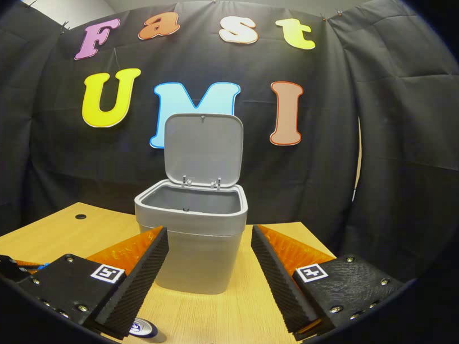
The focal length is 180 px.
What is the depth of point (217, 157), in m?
0.44
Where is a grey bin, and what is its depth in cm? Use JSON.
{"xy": [197, 204], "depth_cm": 46.5}
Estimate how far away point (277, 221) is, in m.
0.76
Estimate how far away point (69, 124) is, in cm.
66.6
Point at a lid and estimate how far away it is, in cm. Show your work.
Location: (201, 135)
Edge pixels: (164, 148), (241, 150)
Size in the image = √((241 − 164)² + (150 − 148)²) = 77 px
Physical size ≈ 19.2 cm
Depth = focal length × physical size ÷ size in the image = 180 × 19.2 ÷ 77 = 44.9 cm
